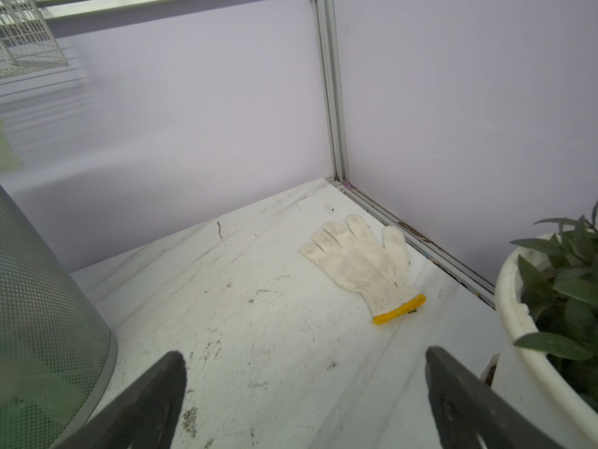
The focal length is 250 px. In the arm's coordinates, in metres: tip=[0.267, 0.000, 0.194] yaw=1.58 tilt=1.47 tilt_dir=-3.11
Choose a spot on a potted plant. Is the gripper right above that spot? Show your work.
Potted plant: at (580, 279)
Where the gripper would land: below the picture
Offset right in the picture ~ 0.139 m
Offset up in the picture ~ 0.038 m
Picture right, in the arm's axes = (cos(yaw), sin(yaw)) = (cos(1.58), sin(1.58)) = (-0.009, 1.000)
Picture up, in the arm's axes = (-sin(yaw), cos(yaw)) = (-1.000, -0.009)
Move = offset right * picture right + offset up * picture up = 0.139 * (-0.009, 1.000) + 0.038 * (-1.000, -0.009) = (-0.039, 0.139) m
New position = tip + move = (0.267, 0.000) + (-0.039, 0.139) = (0.228, 0.139) m
Length of the move = sqrt((-0.039)**2 + 0.139**2) = 0.144 m
Lined up (within 0.02 m)? 0.144 >= 0.02, so no
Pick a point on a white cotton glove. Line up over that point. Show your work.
White cotton glove: at (366, 267)
Where the gripper would land: below the picture
Offset right in the picture ~ 0.064 m
Offset up in the picture ~ 0.223 m
Picture right, in the arm's axes = (cos(yaw), sin(yaw)) = (cos(1.58), sin(1.58)) = (-0.009, 1.000)
Picture up, in the arm's axes = (-sin(yaw), cos(yaw)) = (-1.000, -0.009)
Move = offset right * picture right + offset up * picture up = 0.064 * (-0.009, 1.000) + 0.223 * (-1.000, -0.009) = (-0.224, 0.062) m
New position = tip + move = (0.267, 0.000) + (-0.224, 0.062) = (0.043, 0.062) m
Length of the move = sqrt((-0.224)**2 + 0.062**2) = 0.232 m
Lined up before the move (within 0.02 m)? 0.232 >= 0.02, so no
